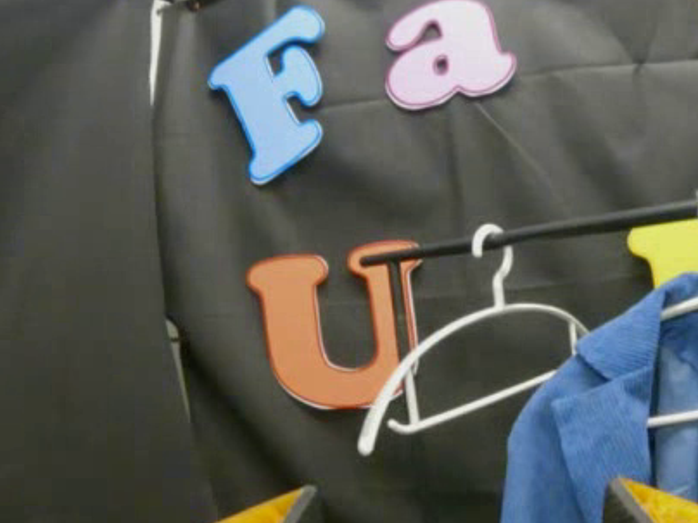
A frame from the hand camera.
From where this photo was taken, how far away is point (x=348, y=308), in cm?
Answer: 90.4 cm or so.
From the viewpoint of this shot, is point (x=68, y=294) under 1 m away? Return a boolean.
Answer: True
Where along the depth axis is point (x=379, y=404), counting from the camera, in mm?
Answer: I'd say 413 mm.
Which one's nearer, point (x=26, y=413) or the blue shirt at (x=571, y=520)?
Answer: It looks like the blue shirt at (x=571, y=520) is nearer.
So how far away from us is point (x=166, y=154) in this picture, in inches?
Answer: I'd estimate 39.4 in.
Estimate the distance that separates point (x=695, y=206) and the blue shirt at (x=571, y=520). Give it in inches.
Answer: Somewhere around 10.9 in.
